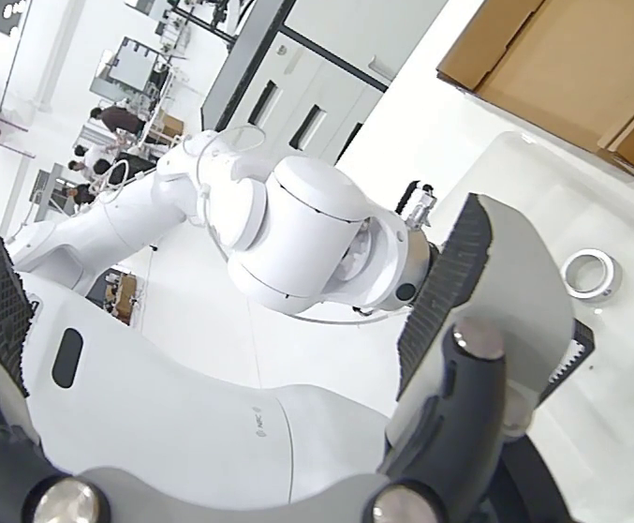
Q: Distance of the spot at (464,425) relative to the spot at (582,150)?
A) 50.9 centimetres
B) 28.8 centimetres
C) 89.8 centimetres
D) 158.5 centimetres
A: A) 50.9 centimetres
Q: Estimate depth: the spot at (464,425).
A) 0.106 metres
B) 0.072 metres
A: B) 0.072 metres
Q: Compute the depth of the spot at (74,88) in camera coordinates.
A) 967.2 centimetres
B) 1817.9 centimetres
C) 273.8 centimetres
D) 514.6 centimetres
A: D) 514.6 centimetres
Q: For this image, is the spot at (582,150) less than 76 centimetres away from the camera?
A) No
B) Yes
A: B) Yes
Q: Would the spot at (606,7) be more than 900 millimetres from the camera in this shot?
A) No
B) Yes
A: A) No
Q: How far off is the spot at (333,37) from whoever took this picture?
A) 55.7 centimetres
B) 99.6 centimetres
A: B) 99.6 centimetres
